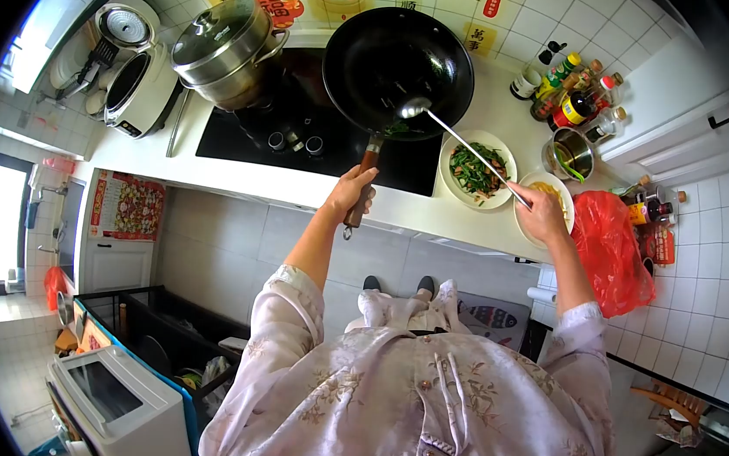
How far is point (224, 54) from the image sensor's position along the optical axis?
18.37 inches

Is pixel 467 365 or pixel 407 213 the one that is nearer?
pixel 467 365

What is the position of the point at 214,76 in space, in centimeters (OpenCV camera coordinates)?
(-35.6, -36.2, 48.5)

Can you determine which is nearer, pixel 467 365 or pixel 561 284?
pixel 467 365

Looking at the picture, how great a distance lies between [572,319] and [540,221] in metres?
0.167

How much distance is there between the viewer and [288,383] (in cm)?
23.8

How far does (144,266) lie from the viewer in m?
1.351

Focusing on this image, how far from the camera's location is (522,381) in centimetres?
21.9

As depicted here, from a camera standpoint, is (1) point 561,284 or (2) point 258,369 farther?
(1) point 561,284

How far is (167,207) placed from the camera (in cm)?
162.3

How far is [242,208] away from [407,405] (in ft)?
4.907

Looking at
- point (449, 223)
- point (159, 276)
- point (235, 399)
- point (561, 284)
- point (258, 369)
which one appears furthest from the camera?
point (159, 276)

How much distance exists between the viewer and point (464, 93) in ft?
1.727

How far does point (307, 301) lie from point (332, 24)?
2.572ft

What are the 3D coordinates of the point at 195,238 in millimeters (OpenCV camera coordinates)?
(-1154, 56, 1565)

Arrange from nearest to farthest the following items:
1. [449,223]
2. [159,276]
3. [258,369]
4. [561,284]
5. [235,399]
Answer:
[235,399] → [258,369] → [561,284] → [449,223] → [159,276]

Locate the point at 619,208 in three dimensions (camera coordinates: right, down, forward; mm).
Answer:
(662, -63, 455)

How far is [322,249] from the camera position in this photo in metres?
0.449

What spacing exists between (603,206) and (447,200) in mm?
456

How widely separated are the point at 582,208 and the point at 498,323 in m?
0.935

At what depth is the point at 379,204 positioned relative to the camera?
2.169 feet

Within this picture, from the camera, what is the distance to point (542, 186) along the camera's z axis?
606 millimetres

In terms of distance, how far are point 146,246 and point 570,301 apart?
6.891 feet
